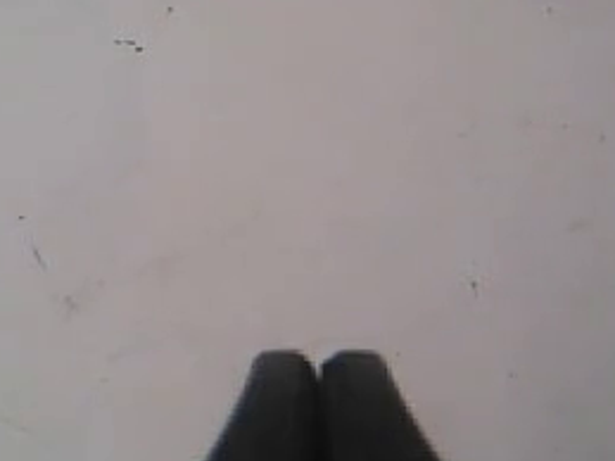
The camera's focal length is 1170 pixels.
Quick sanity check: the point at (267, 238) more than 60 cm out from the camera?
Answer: Nope
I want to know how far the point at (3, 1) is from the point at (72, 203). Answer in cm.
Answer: About 8.7 cm, straight-line.
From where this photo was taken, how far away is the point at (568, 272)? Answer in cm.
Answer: The camera is 27.1 cm from the point at (568, 272).
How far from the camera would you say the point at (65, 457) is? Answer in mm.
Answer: The depth is 253 mm.
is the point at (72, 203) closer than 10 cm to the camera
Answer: Nope
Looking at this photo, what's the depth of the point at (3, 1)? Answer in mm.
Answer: That's 350 mm.
